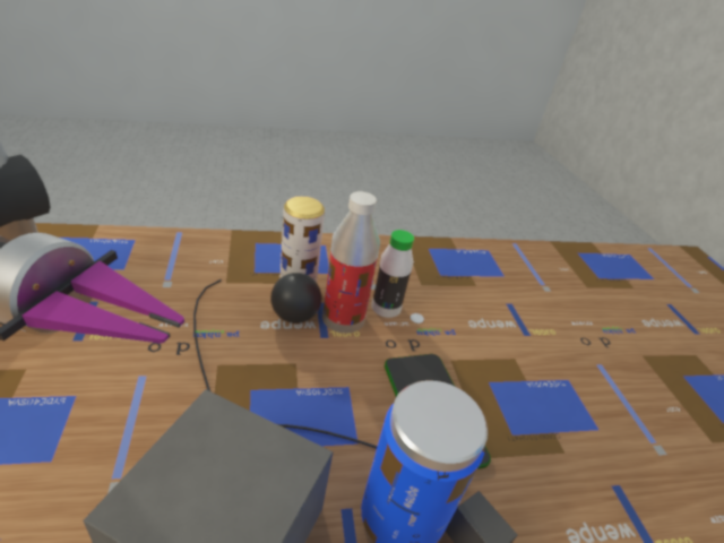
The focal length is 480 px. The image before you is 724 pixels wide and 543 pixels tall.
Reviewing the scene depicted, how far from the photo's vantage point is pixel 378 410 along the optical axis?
0.544 m

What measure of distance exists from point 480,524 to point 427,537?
5.0 cm

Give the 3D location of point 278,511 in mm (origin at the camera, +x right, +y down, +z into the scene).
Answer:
(-60, 173, 344)

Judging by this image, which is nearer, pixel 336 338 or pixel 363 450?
pixel 363 450

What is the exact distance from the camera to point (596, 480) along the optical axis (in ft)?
1.681

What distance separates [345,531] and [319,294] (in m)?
0.277

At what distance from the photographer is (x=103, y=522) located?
1.058 feet

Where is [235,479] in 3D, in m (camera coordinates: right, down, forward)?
(-0.095, 0.156, 0.359)

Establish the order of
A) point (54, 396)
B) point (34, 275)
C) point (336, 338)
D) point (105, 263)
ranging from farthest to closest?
point (336, 338)
point (54, 396)
point (105, 263)
point (34, 275)

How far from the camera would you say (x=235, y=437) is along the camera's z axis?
0.386 metres

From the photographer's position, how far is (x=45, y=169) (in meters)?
2.420

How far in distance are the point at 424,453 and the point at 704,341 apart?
623 millimetres

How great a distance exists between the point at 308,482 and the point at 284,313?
10.44 inches

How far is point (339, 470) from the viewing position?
0.480 meters

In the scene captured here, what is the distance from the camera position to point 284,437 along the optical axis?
39.2 centimetres

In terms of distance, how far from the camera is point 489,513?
0.420 m

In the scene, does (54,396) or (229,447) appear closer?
(229,447)

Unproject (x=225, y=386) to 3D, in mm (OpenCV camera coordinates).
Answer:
(-154, 130, 540)

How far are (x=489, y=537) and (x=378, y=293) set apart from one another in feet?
1.083

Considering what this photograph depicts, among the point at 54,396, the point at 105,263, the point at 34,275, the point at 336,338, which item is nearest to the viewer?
the point at 34,275

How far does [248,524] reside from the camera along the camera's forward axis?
0.335 m

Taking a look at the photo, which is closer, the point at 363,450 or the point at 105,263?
the point at 105,263

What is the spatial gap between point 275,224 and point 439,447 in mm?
2065
